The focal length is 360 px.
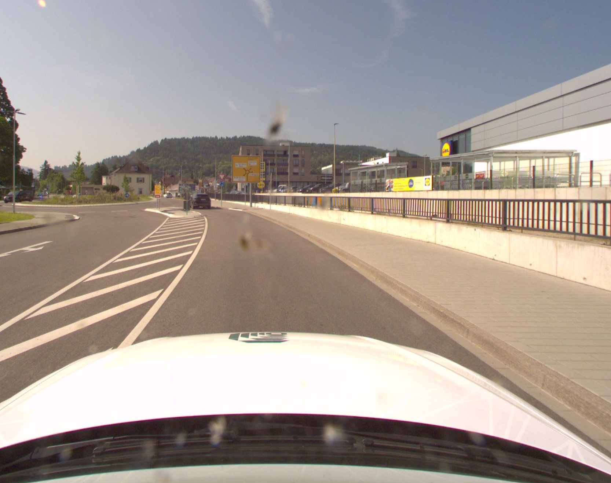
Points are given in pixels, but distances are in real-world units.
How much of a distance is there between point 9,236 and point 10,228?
2868 mm

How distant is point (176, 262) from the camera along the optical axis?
8196 mm

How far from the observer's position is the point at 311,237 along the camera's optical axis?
1332 centimetres

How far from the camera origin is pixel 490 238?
29.2 ft

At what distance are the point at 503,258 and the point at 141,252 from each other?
8876 mm

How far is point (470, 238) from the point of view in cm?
967

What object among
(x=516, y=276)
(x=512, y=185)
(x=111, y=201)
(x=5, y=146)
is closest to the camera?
(x=516, y=276)

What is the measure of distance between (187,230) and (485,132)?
2827 cm

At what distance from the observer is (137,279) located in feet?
21.0

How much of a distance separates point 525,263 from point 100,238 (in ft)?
43.4

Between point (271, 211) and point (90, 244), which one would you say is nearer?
point (90, 244)

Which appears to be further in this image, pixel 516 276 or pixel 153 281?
pixel 516 276

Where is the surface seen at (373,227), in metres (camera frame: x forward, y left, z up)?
(15.29, -2.66, 0.62)

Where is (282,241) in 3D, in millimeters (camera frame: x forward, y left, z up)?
(12419, 886, 25)

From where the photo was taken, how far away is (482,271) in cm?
730

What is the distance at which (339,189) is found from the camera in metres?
43.4

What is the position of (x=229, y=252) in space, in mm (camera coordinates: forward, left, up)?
(9712, 2158, -301)

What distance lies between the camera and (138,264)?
778 centimetres

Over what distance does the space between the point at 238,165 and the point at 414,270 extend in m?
32.6

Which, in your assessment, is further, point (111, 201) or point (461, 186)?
point (111, 201)

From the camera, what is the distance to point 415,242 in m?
11.2

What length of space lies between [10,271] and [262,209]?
25405mm

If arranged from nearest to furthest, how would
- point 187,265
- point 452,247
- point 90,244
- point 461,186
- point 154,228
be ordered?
point 187,265 < point 452,247 < point 90,244 < point 154,228 < point 461,186
